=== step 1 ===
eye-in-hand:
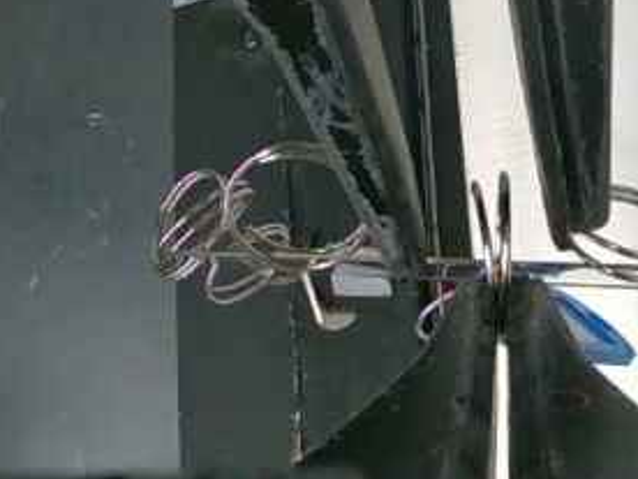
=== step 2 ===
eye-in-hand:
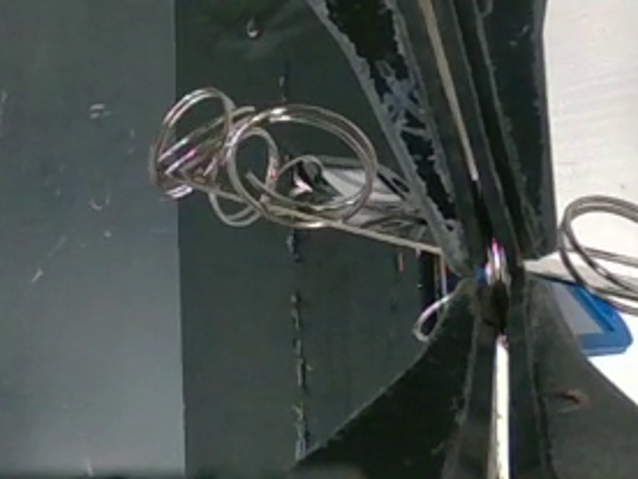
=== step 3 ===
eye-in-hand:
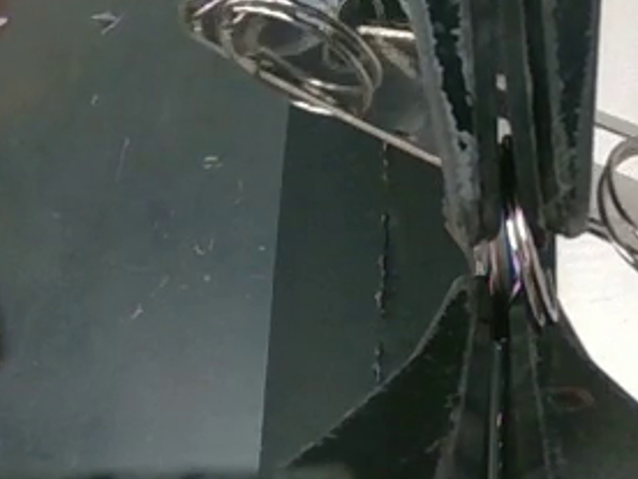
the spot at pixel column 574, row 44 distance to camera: 0.105m
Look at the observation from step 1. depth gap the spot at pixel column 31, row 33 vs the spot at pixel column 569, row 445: 0.484m
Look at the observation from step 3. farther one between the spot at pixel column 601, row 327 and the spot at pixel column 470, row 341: The spot at pixel column 601, row 327
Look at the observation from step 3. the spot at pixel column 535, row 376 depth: 0.102m
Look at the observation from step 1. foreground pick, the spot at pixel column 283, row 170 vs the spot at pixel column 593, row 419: The spot at pixel column 593, row 419
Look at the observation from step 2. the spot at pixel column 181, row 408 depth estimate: 0.483m
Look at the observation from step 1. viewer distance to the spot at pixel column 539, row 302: 0.128m
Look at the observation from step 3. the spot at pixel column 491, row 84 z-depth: 0.107m
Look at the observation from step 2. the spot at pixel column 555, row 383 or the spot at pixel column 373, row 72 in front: The spot at pixel column 555, row 383
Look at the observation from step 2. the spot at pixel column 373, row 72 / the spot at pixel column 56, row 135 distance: 0.449m
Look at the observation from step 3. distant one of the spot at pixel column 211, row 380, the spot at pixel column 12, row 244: The spot at pixel column 12, row 244
